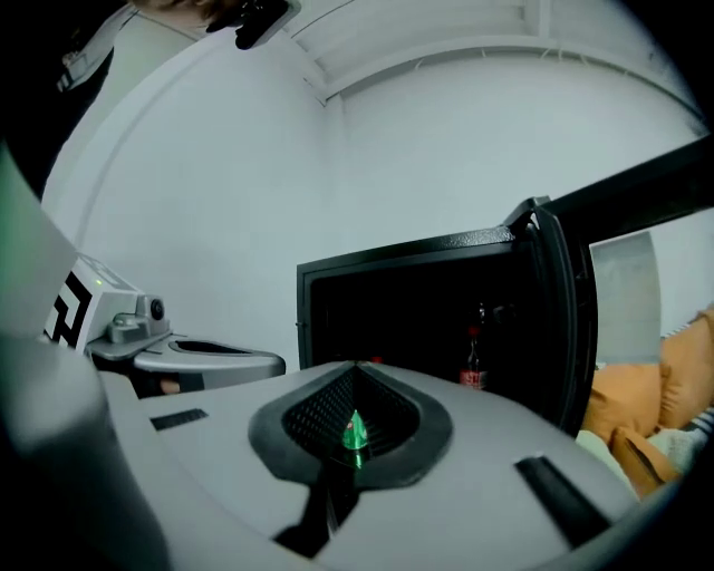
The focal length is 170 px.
**Question:** Tell me the distance from the viewpoint to the spot at (x=324, y=276).
**Answer:** The spot at (x=324, y=276) appears at a camera distance of 28.2 cm.

**Question:** Which is nearer to us in this shot, the spot at (x=273, y=395) or the spot at (x=302, y=330)?
**Answer:** The spot at (x=273, y=395) and the spot at (x=302, y=330) differ in depth, and the closer of them is the spot at (x=273, y=395).

**Question:** Please compare the spot at (x=482, y=379) and the spot at (x=259, y=389) and say which is nearer to the camera.
**Answer:** Looking at the spot at (x=482, y=379) and the spot at (x=259, y=389), what sits nearer the lens is the spot at (x=259, y=389).

**Question:** distance from camera to the spot at (x=304, y=289)?
**Answer:** From where the picture was taken, the spot at (x=304, y=289) is about 30.0 cm away.

**Question:** Report the depth value at the spot at (x=309, y=279).
**Answer:** The z-distance from the camera to the spot at (x=309, y=279) is 29.6 cm.

